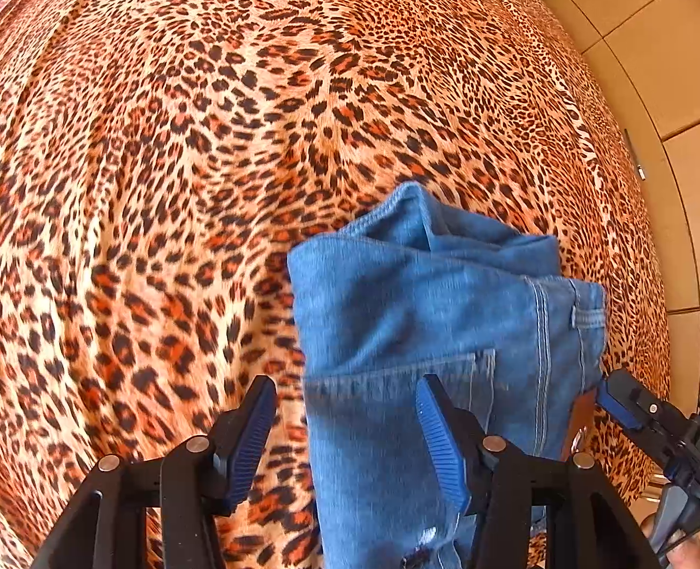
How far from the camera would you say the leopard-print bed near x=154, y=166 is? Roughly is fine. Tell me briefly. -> The distance between the lens and the leopard-print bed near x=154, y=166 is 161 millimeters.
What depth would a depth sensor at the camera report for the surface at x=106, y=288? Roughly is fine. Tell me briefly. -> The camera is separated from the surface at x=106, y=288 by 140 millimeters.
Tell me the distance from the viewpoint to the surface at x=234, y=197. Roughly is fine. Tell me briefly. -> The estimated depth of the surface at x=234, y=197 from the camera is 170 millimeters.
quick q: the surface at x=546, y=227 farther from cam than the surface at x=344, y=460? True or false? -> true
